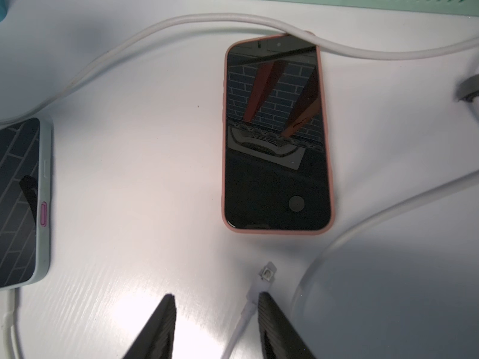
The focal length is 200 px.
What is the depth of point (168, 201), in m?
0.17
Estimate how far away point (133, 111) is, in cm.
19.5
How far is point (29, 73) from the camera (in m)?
0.24
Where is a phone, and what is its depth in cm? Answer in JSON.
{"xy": [277, 176], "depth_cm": 14.5}
